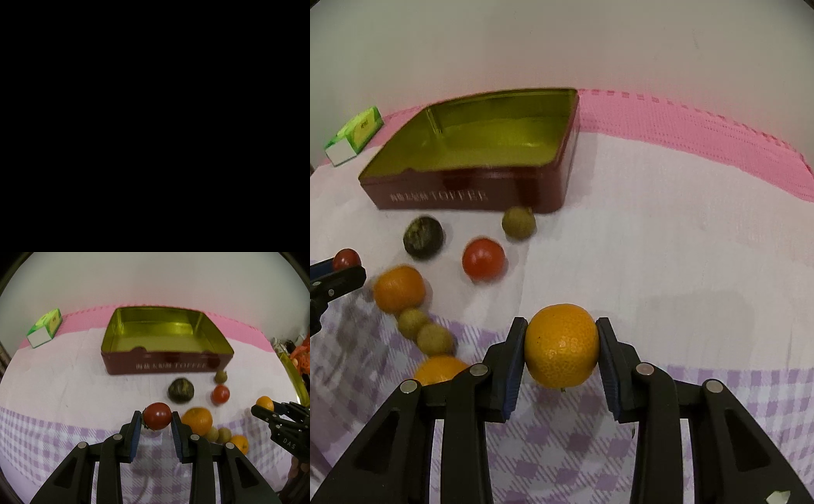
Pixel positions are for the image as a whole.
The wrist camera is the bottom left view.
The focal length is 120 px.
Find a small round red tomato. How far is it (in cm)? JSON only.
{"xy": [157, 416], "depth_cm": 10.5}
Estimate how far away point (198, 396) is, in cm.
18.8
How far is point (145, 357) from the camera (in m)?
0.17
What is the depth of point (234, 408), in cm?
17.9
